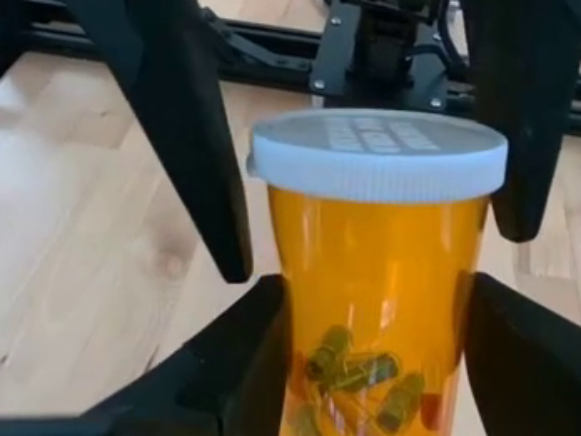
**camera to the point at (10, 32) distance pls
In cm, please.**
Maybe 53.3 centimetres.

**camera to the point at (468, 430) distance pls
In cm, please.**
Maybe 32.3 centimetres.

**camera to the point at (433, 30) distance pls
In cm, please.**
Maybe 51.9 centimetres.

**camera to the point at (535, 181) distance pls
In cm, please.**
Maybe 9.4 centimetres.

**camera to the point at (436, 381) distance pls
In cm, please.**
Maybe 9.3 centimetres.

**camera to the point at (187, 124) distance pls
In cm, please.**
Maybe 8.8 centimetres.

